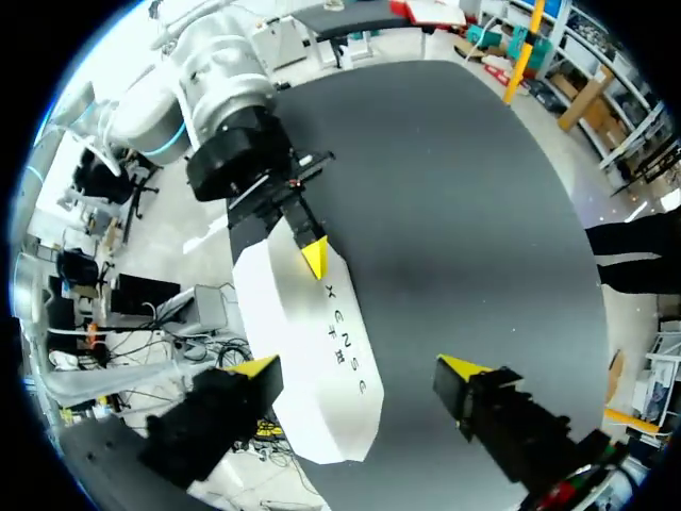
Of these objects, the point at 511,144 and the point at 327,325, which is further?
the point at 511,144

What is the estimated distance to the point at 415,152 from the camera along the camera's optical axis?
35.2 cm

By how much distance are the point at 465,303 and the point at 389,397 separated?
0.591ft

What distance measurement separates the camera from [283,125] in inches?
16.11

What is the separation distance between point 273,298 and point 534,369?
40.8 cm

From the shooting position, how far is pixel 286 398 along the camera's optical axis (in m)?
0.156

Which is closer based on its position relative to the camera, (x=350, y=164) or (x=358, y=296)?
(x=358, y=296)

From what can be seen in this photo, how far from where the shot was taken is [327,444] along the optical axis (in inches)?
5.55

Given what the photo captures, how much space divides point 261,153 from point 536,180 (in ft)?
1.565

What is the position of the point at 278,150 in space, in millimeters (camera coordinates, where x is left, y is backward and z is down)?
(69, -169, -109)

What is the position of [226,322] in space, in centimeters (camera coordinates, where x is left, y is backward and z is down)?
(71.1, -105.3, 26.8)

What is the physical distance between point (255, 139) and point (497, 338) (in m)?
0.388

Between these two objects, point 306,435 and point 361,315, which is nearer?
point 306,435

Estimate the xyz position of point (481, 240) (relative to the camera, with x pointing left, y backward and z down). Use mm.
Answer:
(-199, -312, -52)

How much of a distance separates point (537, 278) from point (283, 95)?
28.24 inches

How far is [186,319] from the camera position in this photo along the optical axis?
87.4 centimetres

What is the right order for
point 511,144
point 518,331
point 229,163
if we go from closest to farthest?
point 229,163
point 518,331
point 511,144

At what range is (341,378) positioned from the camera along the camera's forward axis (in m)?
0.192

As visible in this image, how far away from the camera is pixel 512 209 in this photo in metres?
0.310

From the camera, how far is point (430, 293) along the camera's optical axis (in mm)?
312

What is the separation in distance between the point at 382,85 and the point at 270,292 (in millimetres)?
535

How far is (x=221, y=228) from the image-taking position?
128.7cm

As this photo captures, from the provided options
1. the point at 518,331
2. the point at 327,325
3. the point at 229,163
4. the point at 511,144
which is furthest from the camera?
the point at 511,144
